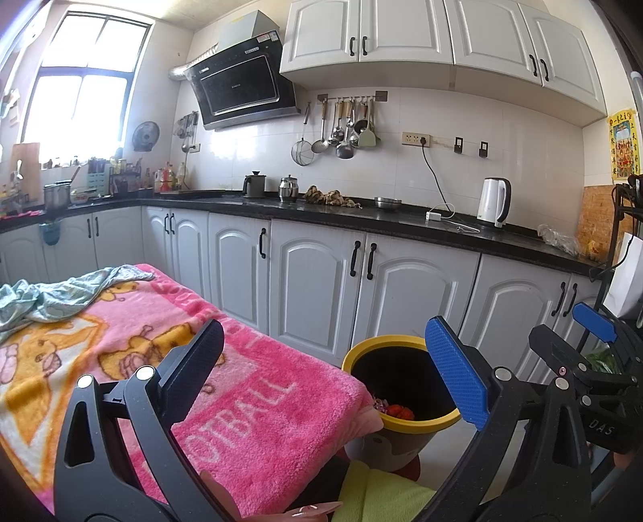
Point [351, 99] lies at roughly 1.26 metres from the camera.
From the lens, point [209, 119] is about 1.61 metres away.
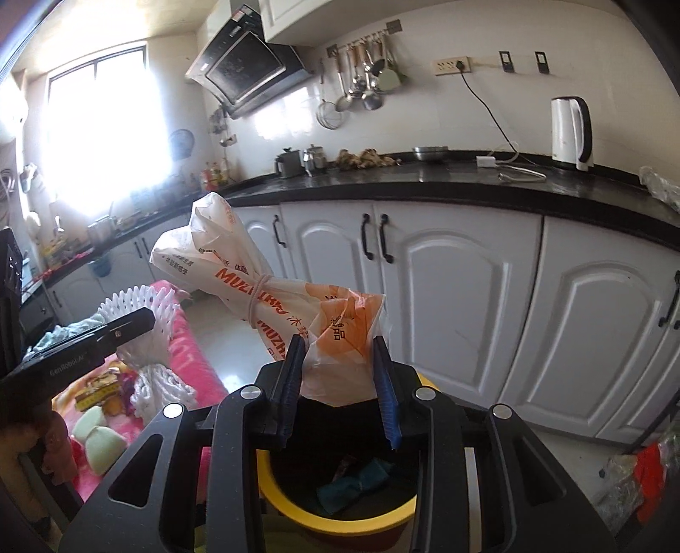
Point [390, 203] lies at roughly 0.58 metres from the camera.
From the lens, point [134, 302] is about 0.17 metres away.
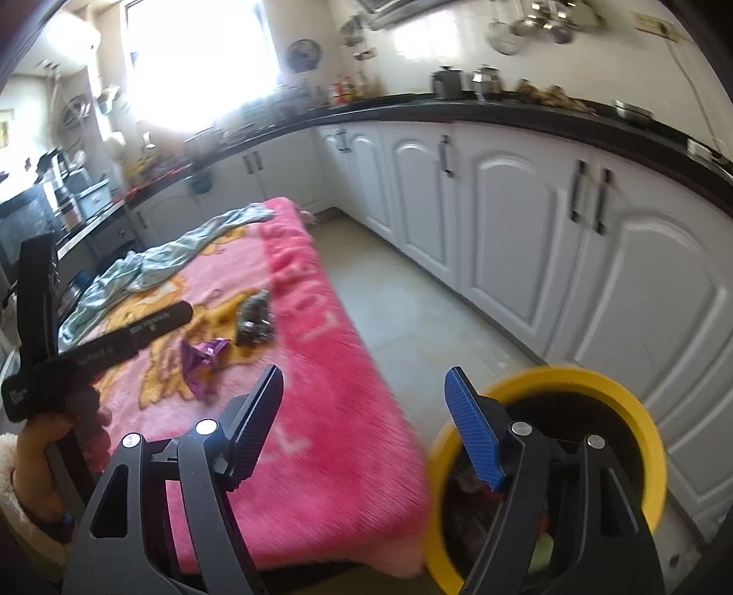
Point [267, 498] lies at roughly 0.17 metres from the camera.
From the lens, point [408, 479] is about 0.17 metres away.
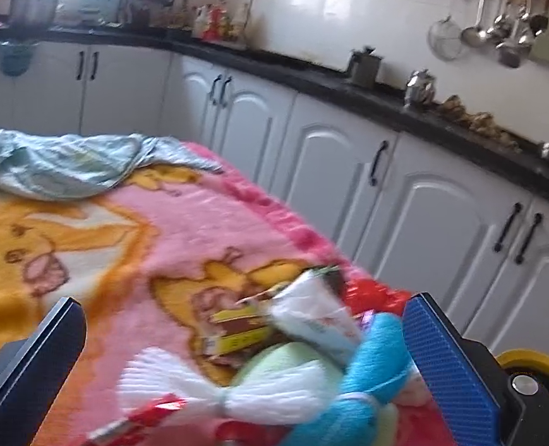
Point [474, 79] lies at roughly 1.28 metres from the camera.
From the lens, point [331, 338] is about 0.31 metres away.
